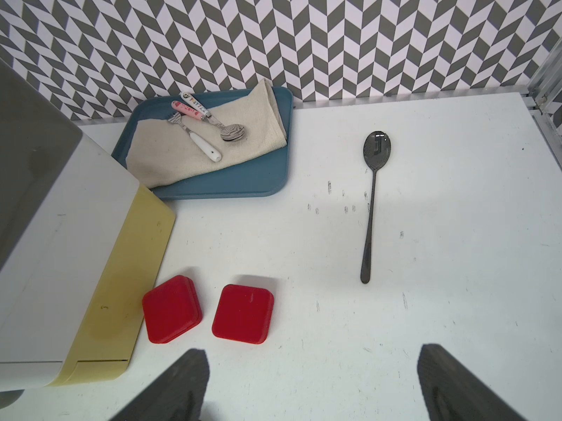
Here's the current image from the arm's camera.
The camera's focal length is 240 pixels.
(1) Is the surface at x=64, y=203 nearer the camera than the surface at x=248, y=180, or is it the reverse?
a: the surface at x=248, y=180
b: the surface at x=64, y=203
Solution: b
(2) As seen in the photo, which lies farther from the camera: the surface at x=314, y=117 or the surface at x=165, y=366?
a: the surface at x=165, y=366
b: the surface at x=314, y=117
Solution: b
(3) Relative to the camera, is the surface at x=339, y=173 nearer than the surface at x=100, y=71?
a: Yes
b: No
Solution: a
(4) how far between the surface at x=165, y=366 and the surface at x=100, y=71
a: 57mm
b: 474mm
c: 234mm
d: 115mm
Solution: b
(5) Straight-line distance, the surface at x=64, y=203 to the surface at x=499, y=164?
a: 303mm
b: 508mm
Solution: b
